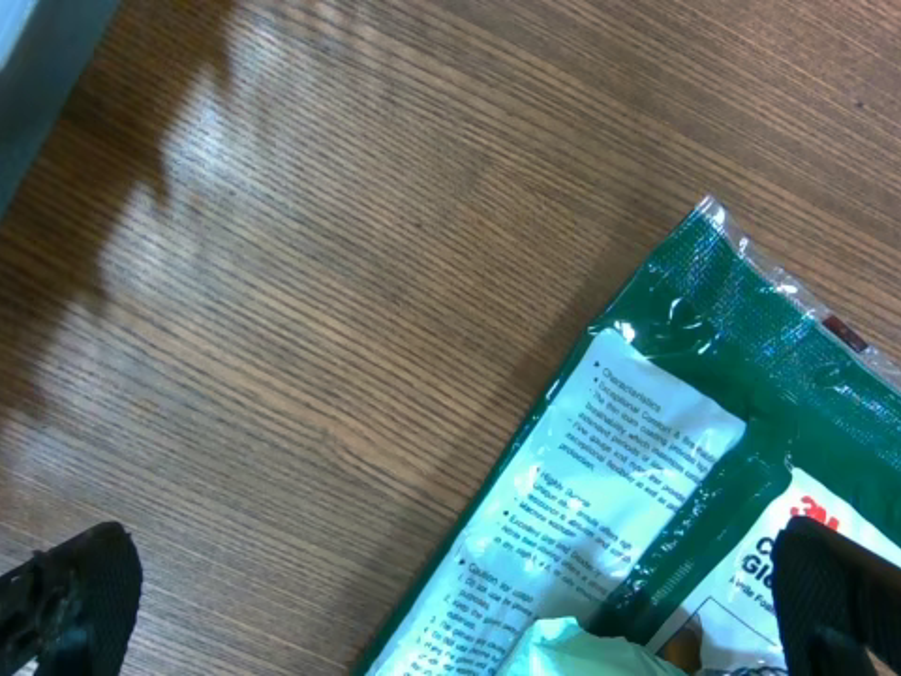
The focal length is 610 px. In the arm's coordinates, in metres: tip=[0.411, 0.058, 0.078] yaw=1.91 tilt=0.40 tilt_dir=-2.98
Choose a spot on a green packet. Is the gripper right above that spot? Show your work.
Green packet: at (723, 419)
Where the gripper would land: (429, 434)
Offset right in the picture ≈ 0.086 m
Offset up in the picture ≈ 0.007 m
Picture right, in the arm's axes = (cos(yaw), sin(yaw)) = (cos(1.91), sin(1.91)) = (-0.333, 0.943)
Picture up, in the arm's axes = (-sin(yaw), cos(yaw)) = (-0.943, -0.333)
Move = offset right * picture right + offset up * picture up = 0.086 * (-0.333, 0.943) + 0.007 * (-0.943, -0.333) = (-0.035, 0.079) m
Target = tip + move = (0.411, 0.058) + (-0.035, 0.079) = (0.376, 0.137) m
Distance to move = sqrt((-0.035)^2 + 0.079^2) = 0.086 m
Lined up (within 0.02 m)? 0.086 >= 0.02, so no
